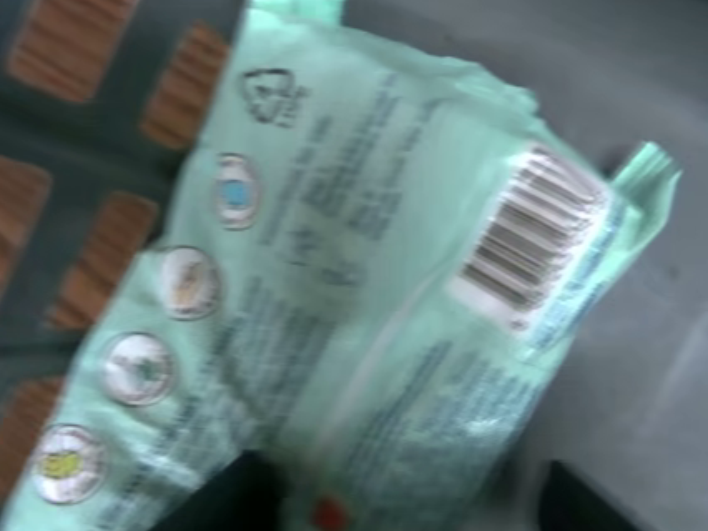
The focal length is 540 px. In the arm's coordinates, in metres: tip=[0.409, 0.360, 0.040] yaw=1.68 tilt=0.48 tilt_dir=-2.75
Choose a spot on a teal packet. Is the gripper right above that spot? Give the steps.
Teal packet: pixel (333, 332)
Going straight down, the gripper lands at: (399, 484)
Error right in the image ≈ -0.011 m
Error up in the image ≈ 0.027 m
Image right, in the arm's axes = (cos(yaw), sin(yaw)) = (cos(1.68), sin(1.68)) = (-0.109, 0.994)
Image up, in the arm's axes = (-sin(yaw), cos(yaw)) = (-0.994, -0.109)
Move = error right × image right + error up × image up = -0.011 × (-0.109, 0.994) + 0.027 × (-0.994, -0.109) = (-0.026, -0.014) m
Goal = tip + move = (0.409, 0.360) + (-0.026, -0.014) = (0.383, 0.346) m
Length of the move = √((-0.026)² + (-0.014)²) = 0.030 m
Lined up (within 0.02 m)? 0.030 ≥ 0.02, so no
